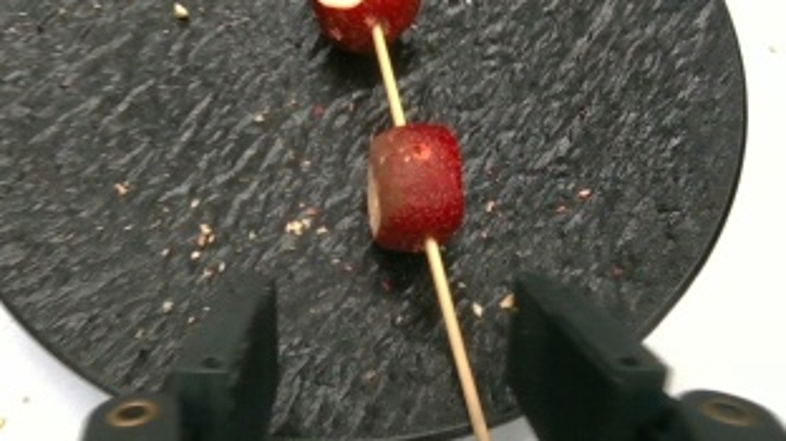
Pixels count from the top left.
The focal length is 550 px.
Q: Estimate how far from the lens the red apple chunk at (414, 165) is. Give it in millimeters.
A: 118mm
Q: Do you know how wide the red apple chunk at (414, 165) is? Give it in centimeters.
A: 2.0cm
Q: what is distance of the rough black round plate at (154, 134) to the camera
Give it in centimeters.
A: 14.7cm
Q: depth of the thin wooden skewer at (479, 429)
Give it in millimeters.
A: 109mm
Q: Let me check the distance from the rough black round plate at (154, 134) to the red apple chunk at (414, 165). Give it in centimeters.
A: 7.4cm
